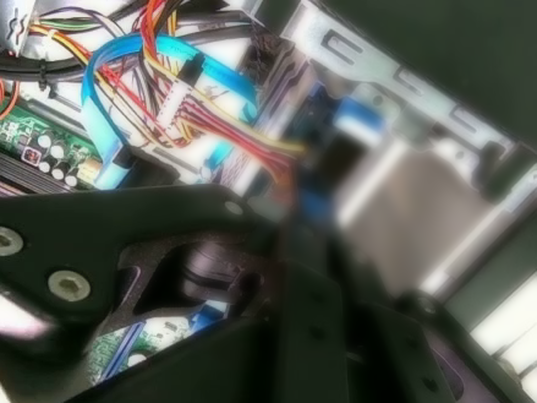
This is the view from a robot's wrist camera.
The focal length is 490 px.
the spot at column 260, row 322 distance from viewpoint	9.0 centimeters
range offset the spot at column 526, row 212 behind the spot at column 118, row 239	8.0 centimeters
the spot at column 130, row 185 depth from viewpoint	12.1 centimeters
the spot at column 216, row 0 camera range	23.1 centimeters
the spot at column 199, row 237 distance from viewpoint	10.4 centimeters
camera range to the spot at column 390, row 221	28.2 centimeters
